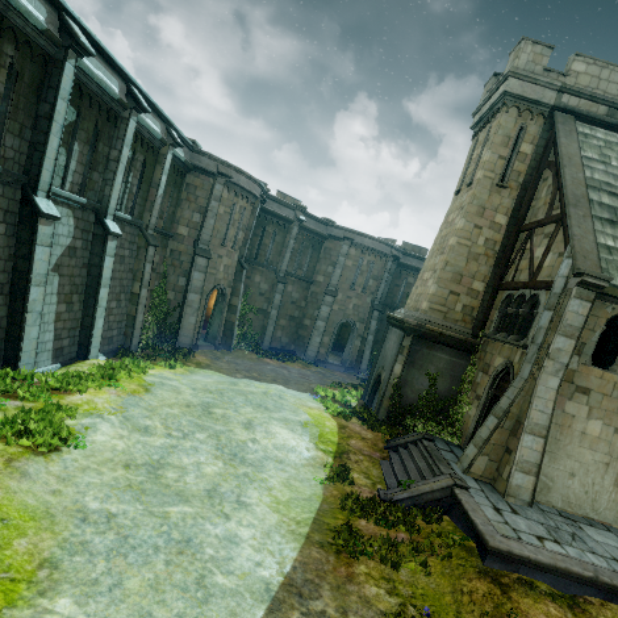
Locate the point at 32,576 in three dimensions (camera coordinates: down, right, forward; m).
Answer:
(3.98, -4.11, 5.84)

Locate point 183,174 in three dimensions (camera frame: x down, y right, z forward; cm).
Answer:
(-673, -642, 2203)

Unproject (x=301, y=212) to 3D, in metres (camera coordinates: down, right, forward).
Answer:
(-6.68, -0.55, 30.60)

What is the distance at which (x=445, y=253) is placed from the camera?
1853 cm

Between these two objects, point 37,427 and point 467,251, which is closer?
point 37,427

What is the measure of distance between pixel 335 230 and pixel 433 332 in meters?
16.6

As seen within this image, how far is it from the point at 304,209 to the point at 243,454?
21711 mm

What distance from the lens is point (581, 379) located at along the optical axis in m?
12.6

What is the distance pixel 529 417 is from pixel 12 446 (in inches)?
514

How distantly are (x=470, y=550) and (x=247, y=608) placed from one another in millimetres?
5721

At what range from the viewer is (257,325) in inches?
1183

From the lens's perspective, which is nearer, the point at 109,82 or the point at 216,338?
the point at 109,82

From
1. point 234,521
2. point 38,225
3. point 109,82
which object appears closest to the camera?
point 234,521

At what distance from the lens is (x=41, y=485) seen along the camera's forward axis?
7.76 meters

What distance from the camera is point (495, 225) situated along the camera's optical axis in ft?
59.3

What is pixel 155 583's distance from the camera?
21.0ft

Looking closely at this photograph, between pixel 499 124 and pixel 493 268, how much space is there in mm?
5822

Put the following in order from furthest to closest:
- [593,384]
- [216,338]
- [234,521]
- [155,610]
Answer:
[216,338] > [593,384] > [234,521] > [155,610]

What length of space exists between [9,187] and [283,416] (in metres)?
10.8

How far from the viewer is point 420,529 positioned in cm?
1033

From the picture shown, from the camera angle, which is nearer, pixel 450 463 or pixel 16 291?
pixel 16 291

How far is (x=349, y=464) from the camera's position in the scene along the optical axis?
13.6 m

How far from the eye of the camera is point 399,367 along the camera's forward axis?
18.0m
